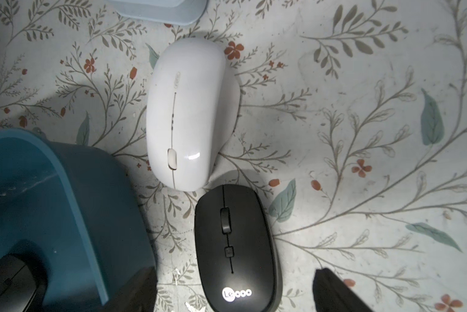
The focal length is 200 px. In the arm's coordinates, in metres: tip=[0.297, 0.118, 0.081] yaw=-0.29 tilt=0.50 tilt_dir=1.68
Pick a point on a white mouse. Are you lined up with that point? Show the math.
White mouse: pixel (194, 88)
Spot straight below the gripper: (252, 240)
Gap right in the image ~ -0.040 m
Gap up in the image ~ 0.098 m
Image right, in the arm's axes = (cos(yaw), sin(yaw)) = (cos(-0.29), sin(-0.29)) = (0.958, -0.286)
Image up, in the arm's axes = (-sin(yaw), cos(yaw)) = (0.286, 0.958)
Move = gap right * image right + gap up * image up = -0.040 * (0.958, -0.286) + 0.098 * (0.286, 0.958) = (-0.010, 0.105) m
New position = tip + move = (0.297, 0.118) + (-0.010, 0.105) = (0.287, 0.223) m
Length of the move = sqrt((-0.010)**2 + 0.105**2) = 0.105 m
Lined up (within 0.02 m)? 0.105 >= 0.02, so no
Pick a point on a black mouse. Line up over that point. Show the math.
Black mouse: pixel (240, 274)
Spot straight below the gripper: (252, 240)
Gap right in the image ~ -0.007 m
Gap up in the image ~ -0.021 m
Image right, in the arm's axes = (cos(yaw), sin(yaw)) = (cos(-0.29), sin(-0.29)) = (0.958, -0.286)
Image up, in the arm's axes = (-sin(yaw), cos(yaw)) = (0.286, 0.958)
Move = gap right * image right + gap up * image up = -0.007 * (0.958, -0.286) + (-0.021) * (0.286, 0.958) = (-0.013, -0.018) m
New position = tip + move = (0.297, 0.118) + (-0.013, -0.018) = (0.284, 0.100) m
Length of the move = sqrt((-0.013)**2 + (-0.018)**2) = 0.022 m
Lined up before moving (within 0.02 m)? 0.022 >= 0.02, so no
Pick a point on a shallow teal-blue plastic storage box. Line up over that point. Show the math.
Shallow teal-blue plastic storage box: pixel (46, 201)
Spot straight below the gripper: (252, 240)
Gap right in the image ~ -0.214 m
Gap up in the image ~ 0.011 m
Image right, in the arm's axes = (cos(yaw), sin(yaw)) = (cos(-0.29), sin(-0.29)) = (0.958, -0.286)
Image up, in the arm's axes = (-sin(yaw), cos(yaw)) = (0.286, 0.958)
Move = gap right * image right + gap up * image up = -0.214 * (0.958, -0.286) + 0.011 * (0.286, 0.958) = (-0.202, 0.072) m
New position = tip + move = (0.297, 0.118) + (-0.202, 0.072) = (0.095, 0.190) m
Length of the move = sqrt((-0.202)**2 + 0.072**2) = 0.214 m
Lined up before moving (within 0.02 m)? 0.214 >= 0.02, so no
